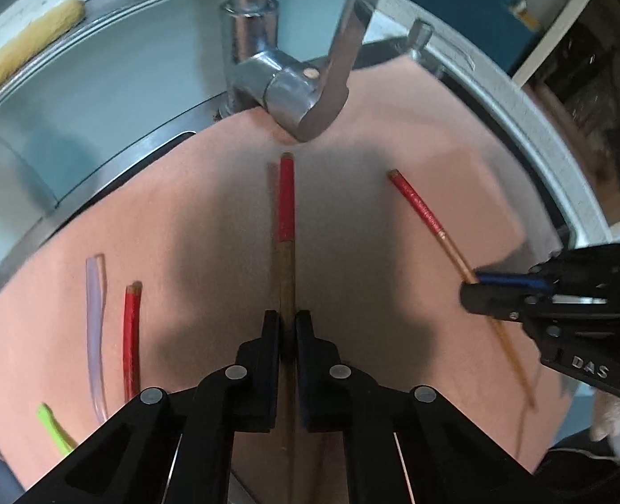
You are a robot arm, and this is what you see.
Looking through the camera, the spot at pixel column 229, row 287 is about 13.5 centimetres away.
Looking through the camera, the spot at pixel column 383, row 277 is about 15.1 centimetres away.
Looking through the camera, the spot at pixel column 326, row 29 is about 21.6 centimetres away.
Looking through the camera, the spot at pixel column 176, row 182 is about 14.4 centimetres away.
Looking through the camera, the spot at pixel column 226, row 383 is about 7.2 centimetres away.
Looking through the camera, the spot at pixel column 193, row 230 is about 13.9 centimetres away.
